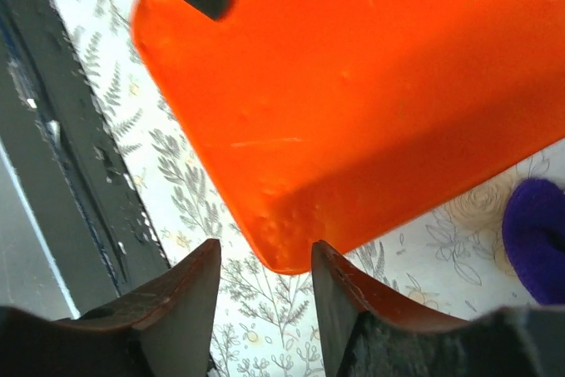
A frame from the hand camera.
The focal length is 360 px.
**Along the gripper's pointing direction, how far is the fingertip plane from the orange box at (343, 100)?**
7.1cm ahead.

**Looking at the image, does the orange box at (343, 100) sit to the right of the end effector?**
yes

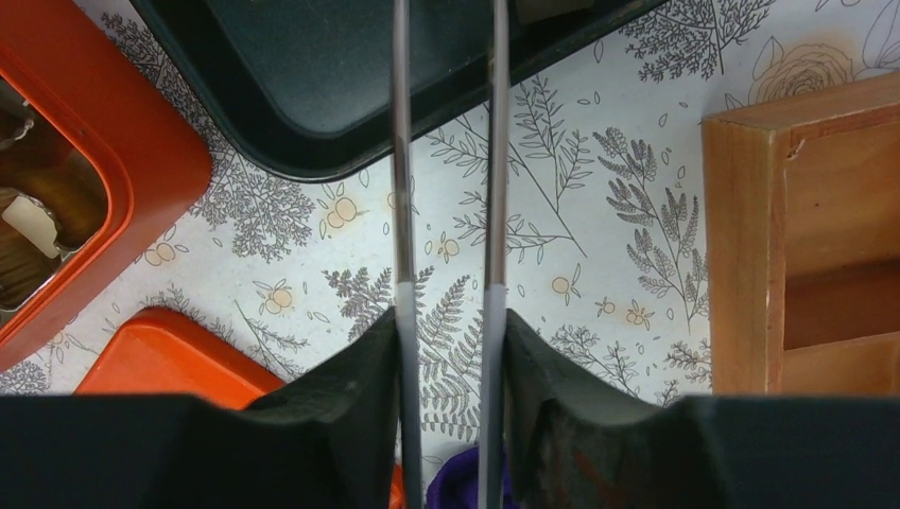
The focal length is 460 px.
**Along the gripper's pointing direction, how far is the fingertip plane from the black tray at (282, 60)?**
10.3cm ahead.

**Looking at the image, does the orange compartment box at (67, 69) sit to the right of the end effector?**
no

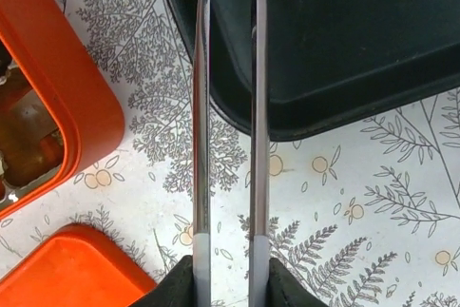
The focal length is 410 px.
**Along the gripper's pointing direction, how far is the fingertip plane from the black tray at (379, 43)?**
10.1cm ahead.

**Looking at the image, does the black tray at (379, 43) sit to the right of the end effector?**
yes

